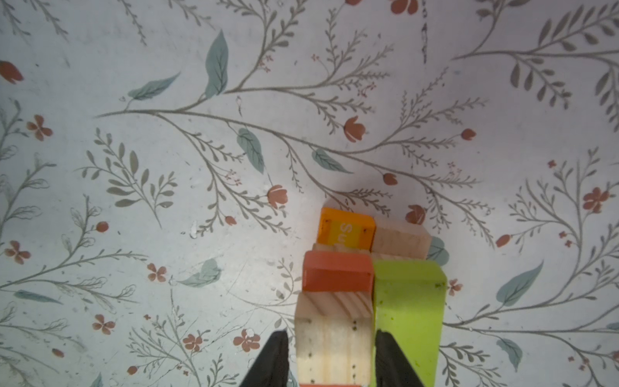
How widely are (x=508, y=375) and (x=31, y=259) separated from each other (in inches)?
12.18

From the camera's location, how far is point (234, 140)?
14.1 cm

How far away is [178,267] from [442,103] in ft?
0.564

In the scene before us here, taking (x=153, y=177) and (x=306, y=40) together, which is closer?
(x=306, y=40)

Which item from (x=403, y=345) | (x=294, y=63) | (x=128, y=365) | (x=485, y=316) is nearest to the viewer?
(x=403, y=345)

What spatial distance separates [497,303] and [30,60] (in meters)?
0.282

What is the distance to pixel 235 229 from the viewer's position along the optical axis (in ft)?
0.503

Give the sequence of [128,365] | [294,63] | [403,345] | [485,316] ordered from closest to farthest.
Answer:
[403,345], [294,63], [485,316], [128,365]

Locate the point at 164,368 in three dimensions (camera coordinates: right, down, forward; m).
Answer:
(-0.098, 0.112, 0.183)

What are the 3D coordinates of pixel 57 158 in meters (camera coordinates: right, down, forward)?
(-0.136, -0.018, 0.154)

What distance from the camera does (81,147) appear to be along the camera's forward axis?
0.496ft

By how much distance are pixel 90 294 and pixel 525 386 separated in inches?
11.38

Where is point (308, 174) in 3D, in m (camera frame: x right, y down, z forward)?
(0.000, -0.009, 0.142)

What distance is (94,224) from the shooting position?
162 millimetres

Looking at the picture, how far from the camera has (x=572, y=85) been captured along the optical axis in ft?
0.384

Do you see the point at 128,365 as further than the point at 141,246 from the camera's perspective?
Yes

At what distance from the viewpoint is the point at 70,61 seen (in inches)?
5.56

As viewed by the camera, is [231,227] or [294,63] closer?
[294,63]

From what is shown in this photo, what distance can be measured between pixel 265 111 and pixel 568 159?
160 millimetres

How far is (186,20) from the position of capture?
0.428 feet

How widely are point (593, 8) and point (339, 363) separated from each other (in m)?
0.184

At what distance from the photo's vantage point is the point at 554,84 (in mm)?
118

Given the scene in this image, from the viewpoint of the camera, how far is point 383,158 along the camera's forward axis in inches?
5.32
